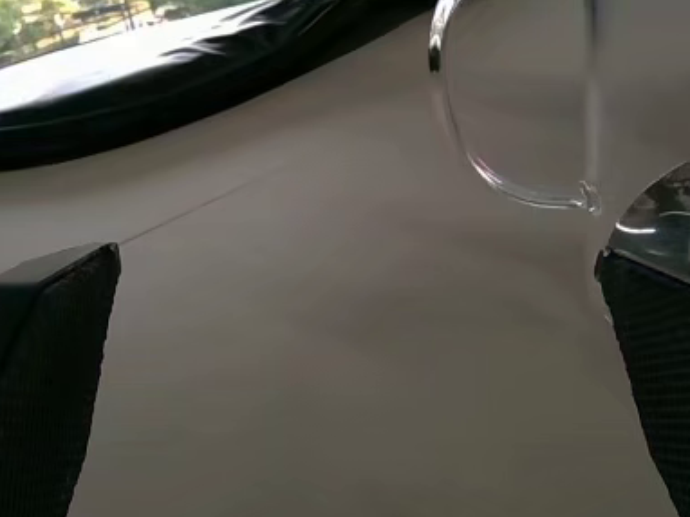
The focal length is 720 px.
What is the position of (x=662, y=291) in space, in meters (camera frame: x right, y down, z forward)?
(0.037, 0.004, 0.087)

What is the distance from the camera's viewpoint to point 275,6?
0.458 meters

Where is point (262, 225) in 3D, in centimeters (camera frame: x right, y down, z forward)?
(-2.9, -1.2, 25.5)

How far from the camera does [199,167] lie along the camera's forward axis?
326 millimetres

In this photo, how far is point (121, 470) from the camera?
0.148m

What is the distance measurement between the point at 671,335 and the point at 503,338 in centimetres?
8.5

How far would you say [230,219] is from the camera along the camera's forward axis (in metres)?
0.265

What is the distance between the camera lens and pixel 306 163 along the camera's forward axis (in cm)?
30.3

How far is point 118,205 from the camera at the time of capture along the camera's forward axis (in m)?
0.300

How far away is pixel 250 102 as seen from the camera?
1.348 feet

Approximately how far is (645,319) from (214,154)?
27.2 centimetres

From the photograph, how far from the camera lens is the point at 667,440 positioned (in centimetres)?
9.0

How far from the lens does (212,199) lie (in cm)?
28.7

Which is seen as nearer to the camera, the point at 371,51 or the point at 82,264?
the point at 82,264

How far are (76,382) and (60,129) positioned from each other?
314 mm

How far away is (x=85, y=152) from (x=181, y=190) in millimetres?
98

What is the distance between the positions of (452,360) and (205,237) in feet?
0.389

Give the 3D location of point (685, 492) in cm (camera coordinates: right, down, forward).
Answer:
(3.9, 2.7, 8.7)

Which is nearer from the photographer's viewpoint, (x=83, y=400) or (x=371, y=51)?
(x=83, y=400)

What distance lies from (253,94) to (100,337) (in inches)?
13.47
